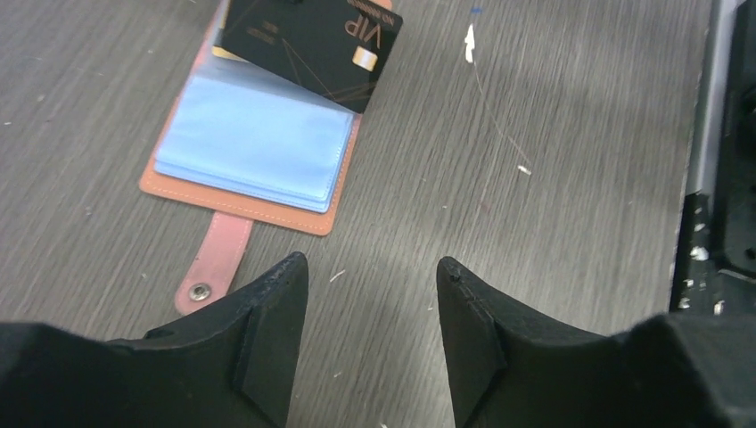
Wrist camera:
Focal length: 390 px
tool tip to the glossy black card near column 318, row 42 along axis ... 11.0 centimetres
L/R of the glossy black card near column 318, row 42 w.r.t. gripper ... Left
